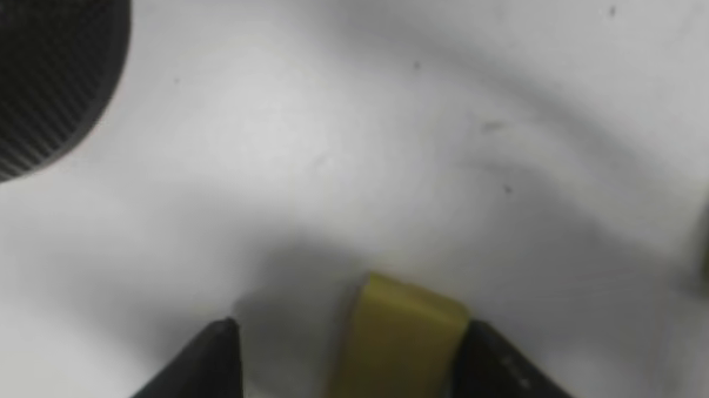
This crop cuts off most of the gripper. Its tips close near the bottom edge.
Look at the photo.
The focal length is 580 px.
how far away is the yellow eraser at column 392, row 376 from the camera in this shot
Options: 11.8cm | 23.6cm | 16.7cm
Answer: 11.8cm
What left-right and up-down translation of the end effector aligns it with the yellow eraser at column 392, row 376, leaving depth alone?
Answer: Right: 0.9cm / up: 0.1cm.
